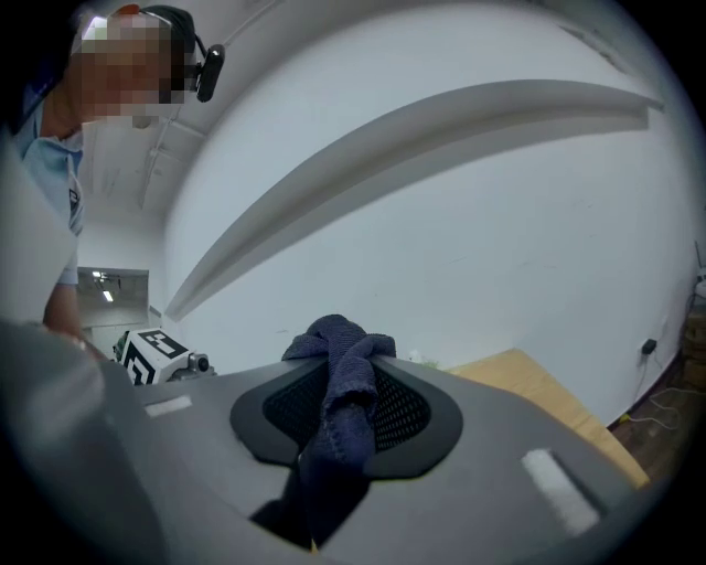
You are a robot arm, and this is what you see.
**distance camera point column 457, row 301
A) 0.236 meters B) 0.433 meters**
B

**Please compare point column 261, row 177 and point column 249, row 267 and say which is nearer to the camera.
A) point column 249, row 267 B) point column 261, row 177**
B

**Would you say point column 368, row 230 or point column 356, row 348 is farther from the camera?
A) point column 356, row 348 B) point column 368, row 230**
B

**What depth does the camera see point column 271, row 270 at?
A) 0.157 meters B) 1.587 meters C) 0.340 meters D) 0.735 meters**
D

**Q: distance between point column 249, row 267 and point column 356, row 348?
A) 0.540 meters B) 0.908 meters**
B

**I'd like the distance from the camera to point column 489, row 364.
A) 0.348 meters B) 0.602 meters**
A

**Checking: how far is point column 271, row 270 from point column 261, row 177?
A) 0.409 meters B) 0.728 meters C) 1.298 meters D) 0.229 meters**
A

